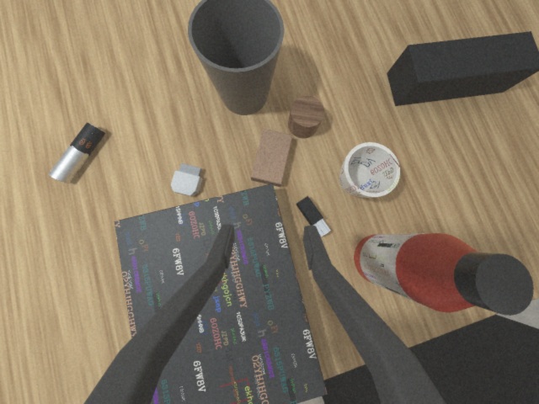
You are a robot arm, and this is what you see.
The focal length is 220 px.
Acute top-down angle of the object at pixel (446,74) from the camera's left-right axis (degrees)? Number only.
9
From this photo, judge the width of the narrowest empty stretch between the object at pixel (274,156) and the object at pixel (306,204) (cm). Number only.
2.5
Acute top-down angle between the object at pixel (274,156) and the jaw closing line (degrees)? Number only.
78
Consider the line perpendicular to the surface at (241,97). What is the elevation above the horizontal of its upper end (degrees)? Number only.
8
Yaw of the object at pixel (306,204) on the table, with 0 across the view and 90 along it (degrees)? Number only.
56
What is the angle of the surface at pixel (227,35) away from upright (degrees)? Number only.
8
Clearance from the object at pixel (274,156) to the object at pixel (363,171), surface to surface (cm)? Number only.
5.6
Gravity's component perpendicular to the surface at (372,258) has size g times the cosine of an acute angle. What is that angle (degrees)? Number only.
90
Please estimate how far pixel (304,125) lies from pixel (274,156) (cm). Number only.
4.3
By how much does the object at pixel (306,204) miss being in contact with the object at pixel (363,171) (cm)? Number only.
3.5
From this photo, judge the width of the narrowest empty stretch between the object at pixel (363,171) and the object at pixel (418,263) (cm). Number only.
3.6
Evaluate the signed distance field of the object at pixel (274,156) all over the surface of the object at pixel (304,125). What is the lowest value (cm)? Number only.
0.7
